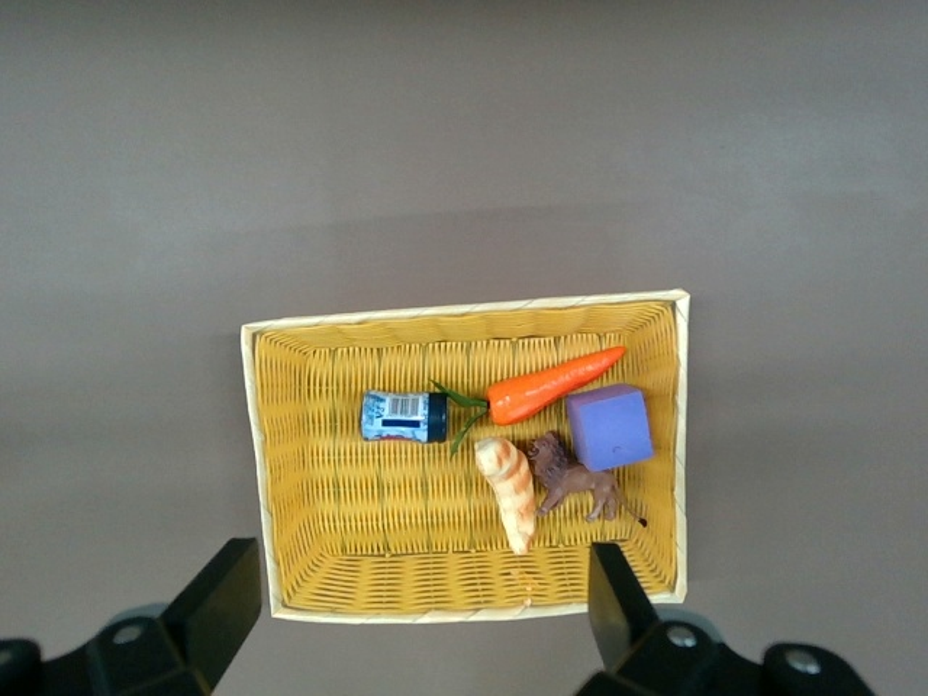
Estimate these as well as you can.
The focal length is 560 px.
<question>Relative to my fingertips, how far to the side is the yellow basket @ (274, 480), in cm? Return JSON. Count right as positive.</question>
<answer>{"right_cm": -16.2}</answer>
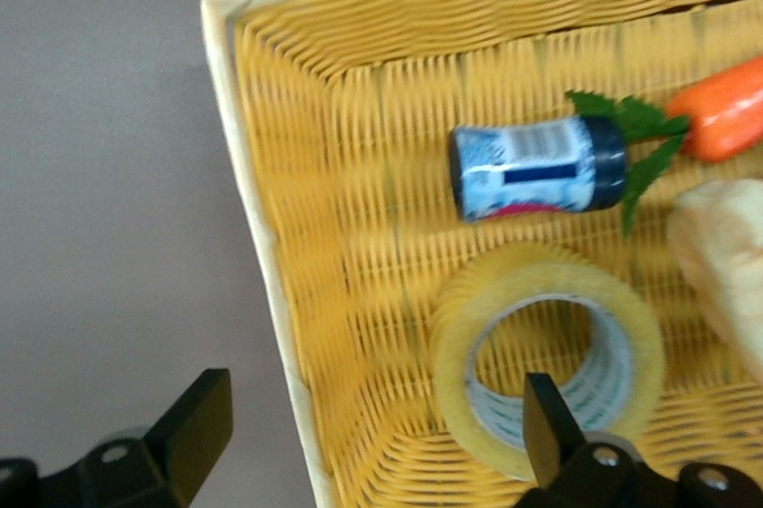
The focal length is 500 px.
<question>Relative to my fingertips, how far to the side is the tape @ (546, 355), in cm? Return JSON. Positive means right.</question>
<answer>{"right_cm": 8.6}</answer>
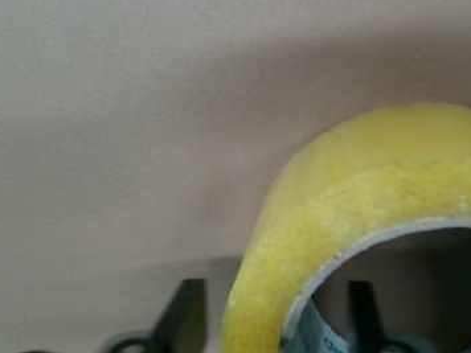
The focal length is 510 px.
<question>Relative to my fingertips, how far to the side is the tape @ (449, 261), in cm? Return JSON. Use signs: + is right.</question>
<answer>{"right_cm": 5.6}</answer>
